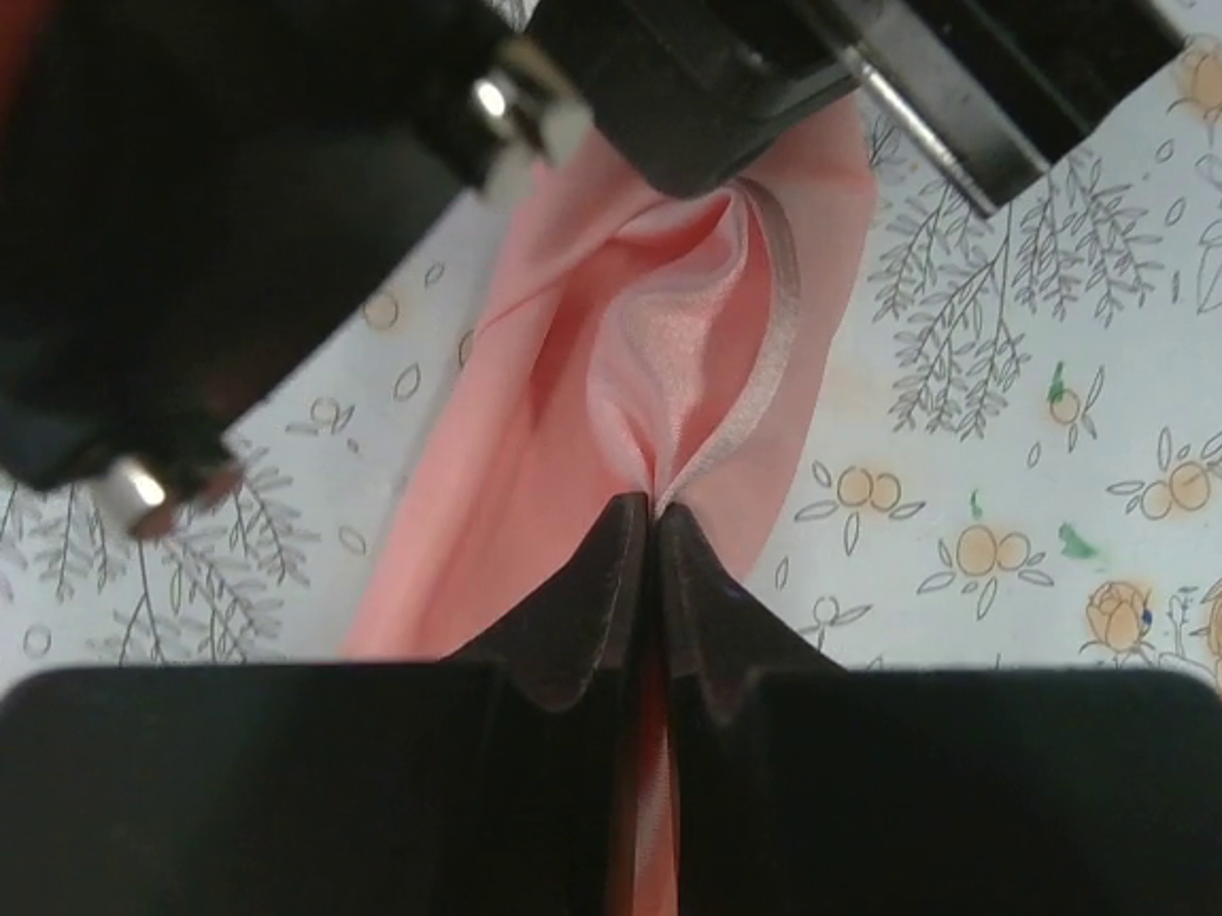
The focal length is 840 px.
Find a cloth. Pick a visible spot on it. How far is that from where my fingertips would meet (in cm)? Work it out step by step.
Where the fingertips would meet: pixel (655, 514), depth ≈ 14.9 cm
Cloth: pixel (653, 341), depth ≈ 16.4 cm
Forward = object depth - fingertip depth = 16.4 - 14.9 = 1.5 cm
Right of the fingertips ≈ -0.1 cm
Down from the fingertips ≈ -3.2 cm
Straight-line distance = √(forward² + right² + down²) = √(1.5² + (-0.1)² + (-3.2)²) = 3.5 cm
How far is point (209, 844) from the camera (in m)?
0.03
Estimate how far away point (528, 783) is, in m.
0.04
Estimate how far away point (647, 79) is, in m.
0.07
